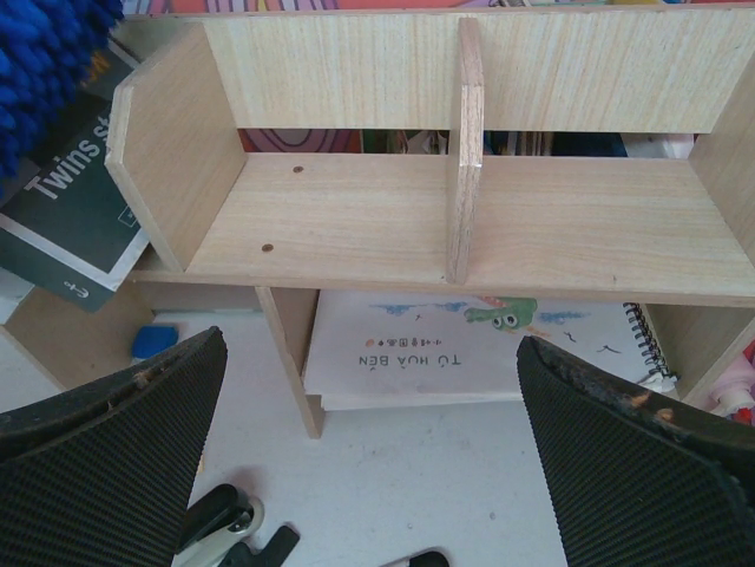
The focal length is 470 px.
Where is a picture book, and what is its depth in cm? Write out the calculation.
Pixel: (472, 349)
Edges: (309, 350), (661, 350)
Apparent span = 661 - 309 = 352 px
Actual span ≈ 29.4 cm
Depth = focal length * actual span / apparent span = 470 * 29.4 / 352 = 39.3 cm
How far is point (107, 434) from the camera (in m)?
0.084
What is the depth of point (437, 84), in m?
0.336
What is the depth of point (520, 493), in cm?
44.5
